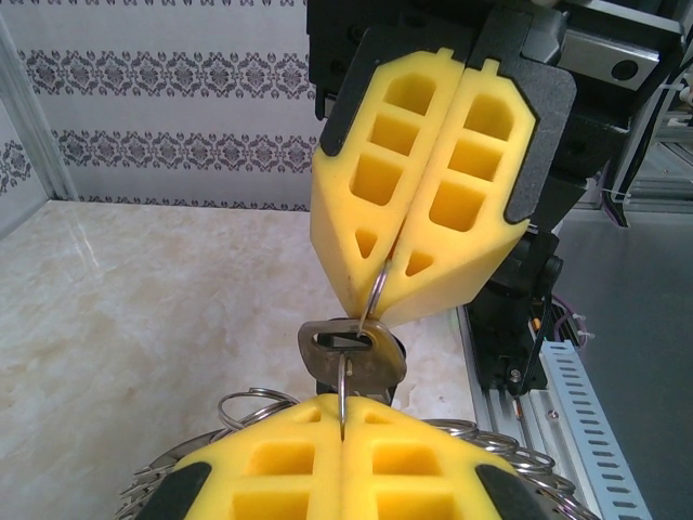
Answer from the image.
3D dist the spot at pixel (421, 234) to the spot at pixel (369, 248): 1.2 cm.
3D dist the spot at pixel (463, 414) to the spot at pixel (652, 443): 17.4 cm.
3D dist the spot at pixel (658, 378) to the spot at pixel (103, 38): 89.3 cm.
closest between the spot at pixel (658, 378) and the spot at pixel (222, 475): The spot at pixel (222, 475).
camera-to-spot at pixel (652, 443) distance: 39.9 cm.
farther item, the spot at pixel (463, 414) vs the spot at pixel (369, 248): The spot at pixel (463, 414).
